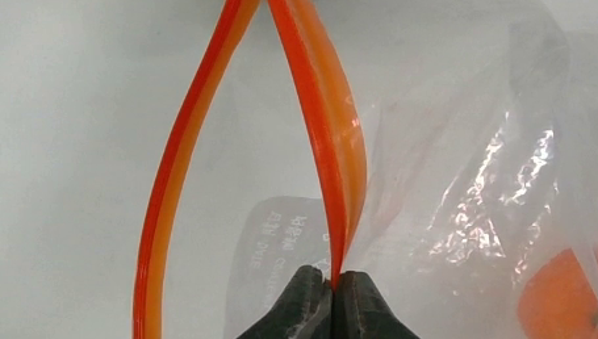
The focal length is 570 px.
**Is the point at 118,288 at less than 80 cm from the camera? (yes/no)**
yes

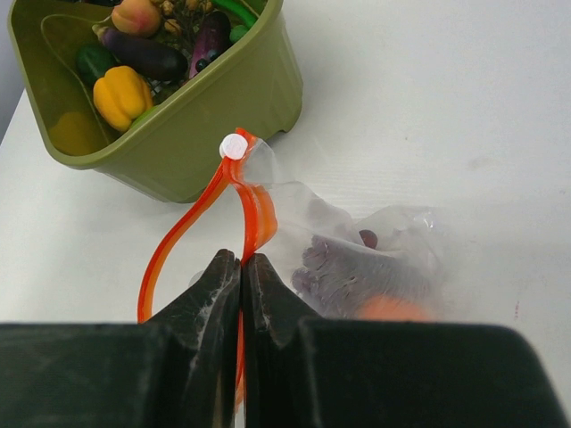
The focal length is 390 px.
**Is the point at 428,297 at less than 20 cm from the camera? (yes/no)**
no

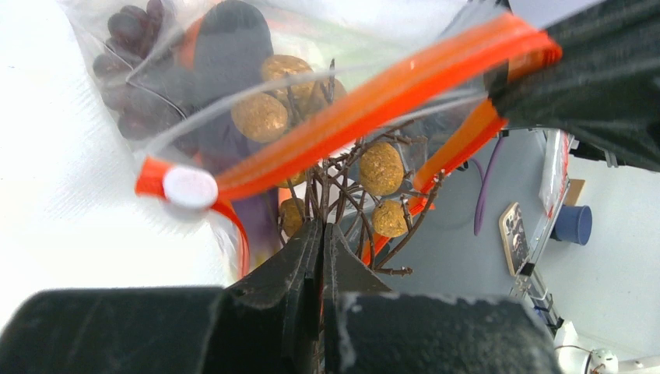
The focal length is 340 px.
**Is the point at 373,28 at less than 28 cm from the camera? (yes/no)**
no

